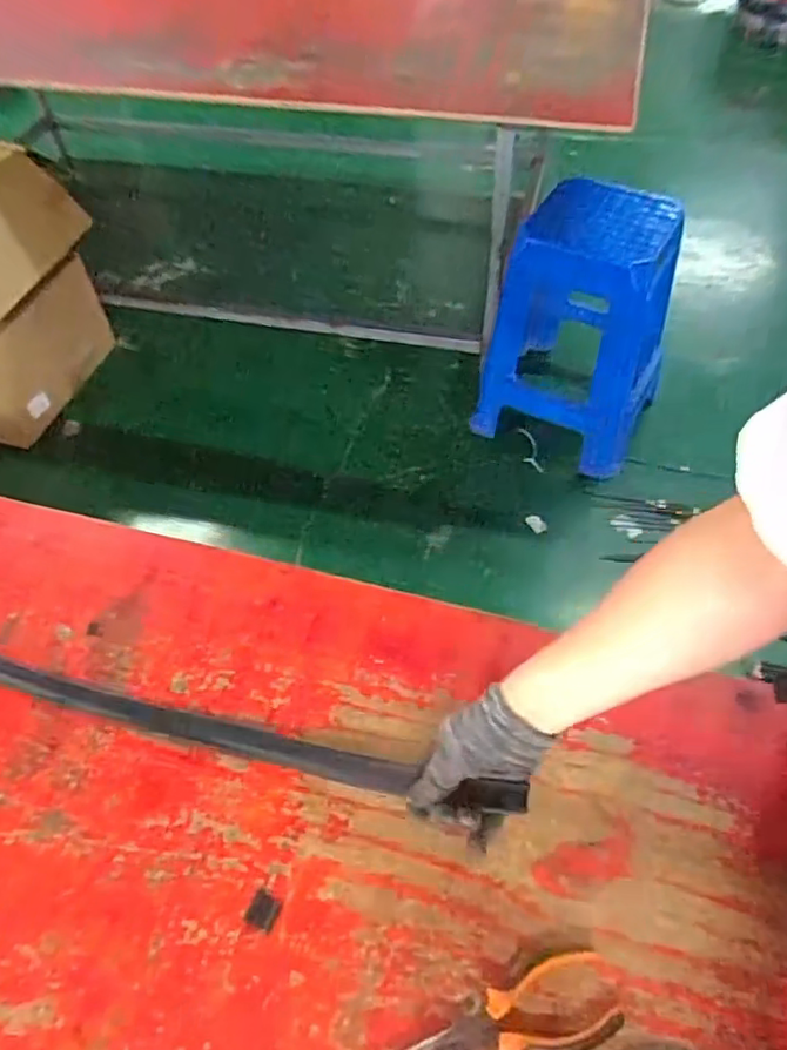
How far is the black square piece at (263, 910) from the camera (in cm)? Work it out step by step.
Opposite edges: (272, 891), (252, 930)
True span ≈ 3.3 cm
Span in the image = √((272 − 252)² + (930 − 891)²) = 44 px
Focal length ≈ 730 px
Depth = focal length × true span / span in the image = 730 × 3.3 / 44 = 54.8 cm
